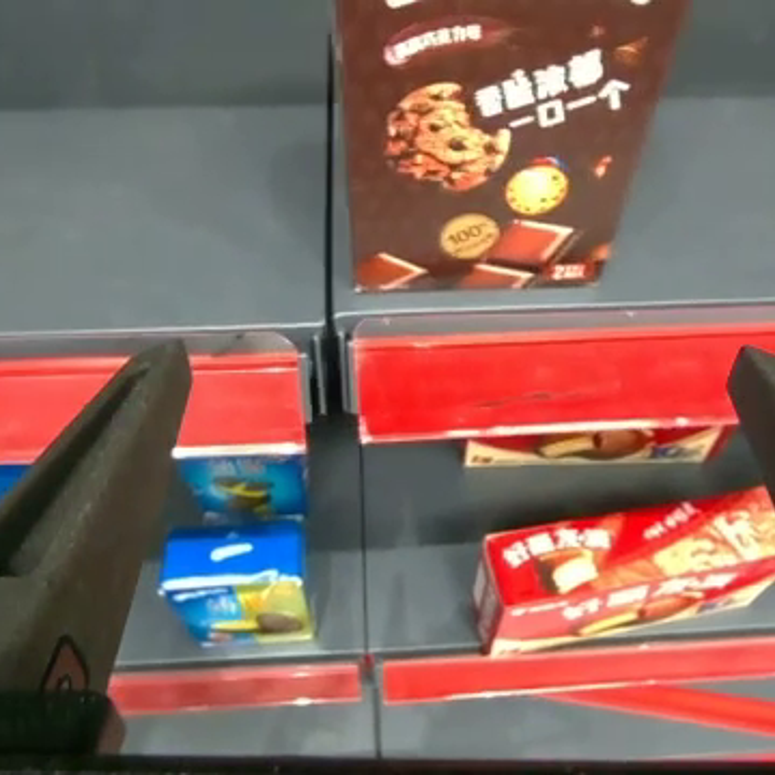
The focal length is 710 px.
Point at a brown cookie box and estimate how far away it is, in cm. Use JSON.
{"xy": [500, 89], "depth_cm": 19.3}
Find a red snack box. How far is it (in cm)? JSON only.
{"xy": [593, 578], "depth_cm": 50.7}
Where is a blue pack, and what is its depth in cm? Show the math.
Position in the image: (233, 562)
Edge pixels: (160, 590), (301, 579)
Size in pixels = √((301 − 160)² + (590 − 579)²) = 141 px
True size ≈ 9.8 cm
Distance from the camera = focal length × true size ÷ size in pixels = 710 × 9.8 ÷ 141 = 49.3 cm
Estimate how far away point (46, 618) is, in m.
0.074
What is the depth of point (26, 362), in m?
0.243
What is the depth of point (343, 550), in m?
0.639
